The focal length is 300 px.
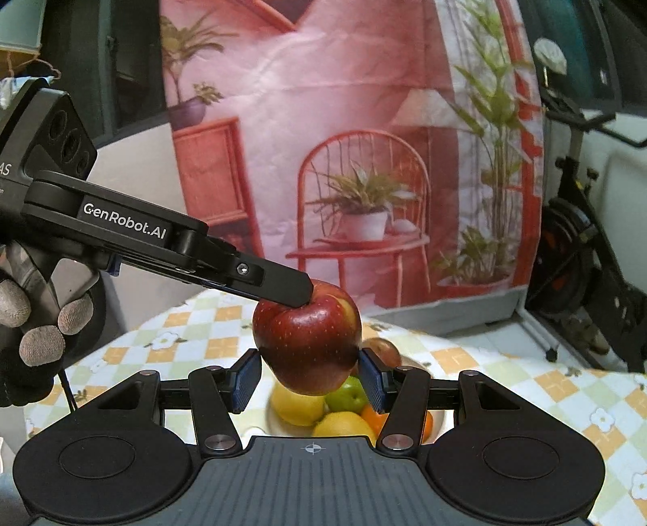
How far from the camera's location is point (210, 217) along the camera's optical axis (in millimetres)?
844

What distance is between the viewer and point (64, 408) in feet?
1.087

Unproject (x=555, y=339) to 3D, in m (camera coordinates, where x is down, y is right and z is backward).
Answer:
(0.224, 0.984, -0.895)

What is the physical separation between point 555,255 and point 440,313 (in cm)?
54.9

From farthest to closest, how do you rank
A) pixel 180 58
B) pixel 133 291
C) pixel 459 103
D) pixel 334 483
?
pixel 133 291, pixel 459 103, pixel 180 58, pixel 334 483

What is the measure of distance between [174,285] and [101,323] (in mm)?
390

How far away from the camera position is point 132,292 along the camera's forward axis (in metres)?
1.259

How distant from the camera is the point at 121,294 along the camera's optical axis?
4.123ft

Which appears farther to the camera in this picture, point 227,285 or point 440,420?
point 440,420

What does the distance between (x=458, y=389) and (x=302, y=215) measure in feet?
2.680

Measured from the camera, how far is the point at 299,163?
799 mm

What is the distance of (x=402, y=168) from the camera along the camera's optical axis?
32.18 inches

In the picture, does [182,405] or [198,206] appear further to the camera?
[198,206]

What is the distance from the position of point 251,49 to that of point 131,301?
1198mm

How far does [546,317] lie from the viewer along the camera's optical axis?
0.990 m

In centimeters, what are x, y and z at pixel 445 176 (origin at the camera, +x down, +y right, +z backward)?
(-33.2, 42.1, -83.0)

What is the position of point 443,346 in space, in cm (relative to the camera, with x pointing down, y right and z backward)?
(9.2, 19.6, -40.7)

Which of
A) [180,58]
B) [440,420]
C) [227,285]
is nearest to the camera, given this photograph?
[227,285]

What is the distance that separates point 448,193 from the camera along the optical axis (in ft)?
2.800

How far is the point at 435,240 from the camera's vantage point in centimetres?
92.0

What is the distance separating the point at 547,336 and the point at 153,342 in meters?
1.326

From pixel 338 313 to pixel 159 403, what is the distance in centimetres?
8.3

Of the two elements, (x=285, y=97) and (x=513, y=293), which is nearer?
(x=285, y=97)
